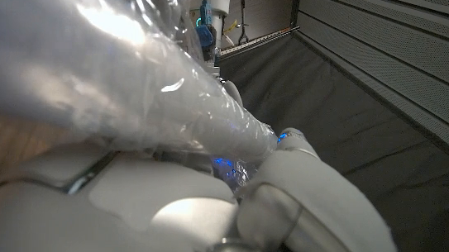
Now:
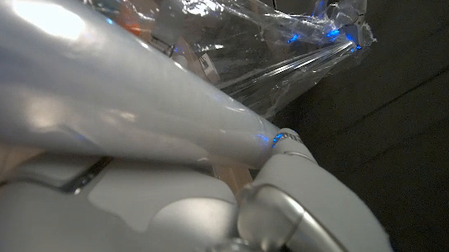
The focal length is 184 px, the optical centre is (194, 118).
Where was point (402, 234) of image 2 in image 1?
out of view
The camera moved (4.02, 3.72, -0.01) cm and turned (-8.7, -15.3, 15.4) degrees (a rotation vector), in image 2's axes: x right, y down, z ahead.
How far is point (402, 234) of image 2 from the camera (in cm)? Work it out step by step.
Match in image 1: out of view, so can't triangulate
Depth ~ 38.0 cm
